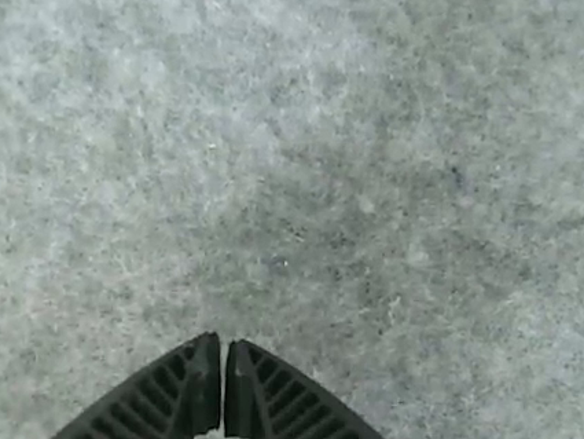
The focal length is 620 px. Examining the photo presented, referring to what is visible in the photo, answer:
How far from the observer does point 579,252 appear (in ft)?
0.520

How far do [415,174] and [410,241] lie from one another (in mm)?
16

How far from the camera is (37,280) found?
14.2 cm

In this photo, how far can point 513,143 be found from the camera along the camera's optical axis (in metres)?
0.157

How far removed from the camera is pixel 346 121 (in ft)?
0.496

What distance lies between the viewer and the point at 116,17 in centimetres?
14.5

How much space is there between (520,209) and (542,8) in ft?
0.162

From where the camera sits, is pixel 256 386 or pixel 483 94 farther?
pixel 483 94

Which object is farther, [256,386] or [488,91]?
[488,91]

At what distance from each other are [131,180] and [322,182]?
4.5cm

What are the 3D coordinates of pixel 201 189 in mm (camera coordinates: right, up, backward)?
(-21, 7, -147)

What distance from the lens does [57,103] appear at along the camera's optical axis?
14.3 cm

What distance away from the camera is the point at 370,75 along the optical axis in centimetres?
15.2

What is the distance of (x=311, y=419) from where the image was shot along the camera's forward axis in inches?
4.05

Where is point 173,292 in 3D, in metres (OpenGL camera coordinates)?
(-0.028, -0.017, -0.145)

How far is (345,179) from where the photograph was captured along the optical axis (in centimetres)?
15.1

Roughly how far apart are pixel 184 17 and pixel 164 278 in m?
0.061

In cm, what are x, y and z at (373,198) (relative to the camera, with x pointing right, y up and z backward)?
(2.0, 0.5, -15.2)

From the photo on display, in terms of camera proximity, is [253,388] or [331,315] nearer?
[253,388]

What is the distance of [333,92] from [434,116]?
0.026 m

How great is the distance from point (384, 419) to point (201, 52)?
0.098 meters
